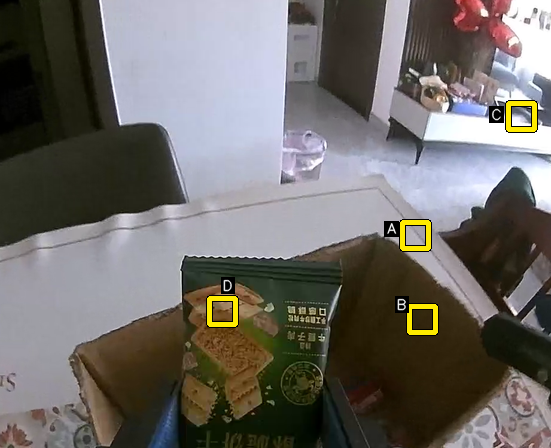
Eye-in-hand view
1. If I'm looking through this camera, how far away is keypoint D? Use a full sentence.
From the lens, keypoint D is about 10cm away.
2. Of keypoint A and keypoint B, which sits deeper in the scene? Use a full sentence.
In this photo, of keypoint A and keypoint B, the more distant one is keypoint A.
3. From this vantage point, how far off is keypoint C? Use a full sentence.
From the lens, keypoint C is about 241cm away.
